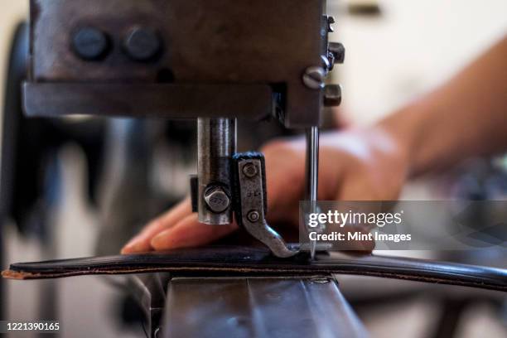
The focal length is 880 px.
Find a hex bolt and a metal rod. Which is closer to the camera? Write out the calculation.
Hex bolt: at (90, 43), depth ~ 37.3 cm
Metal rod: at (312, 173), depth ~ 44.4 cm
Depths: 37.3 < 44.4
Answer: hex bolt
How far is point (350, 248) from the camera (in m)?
0.46
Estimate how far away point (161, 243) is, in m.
0.48
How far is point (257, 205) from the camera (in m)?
0.43
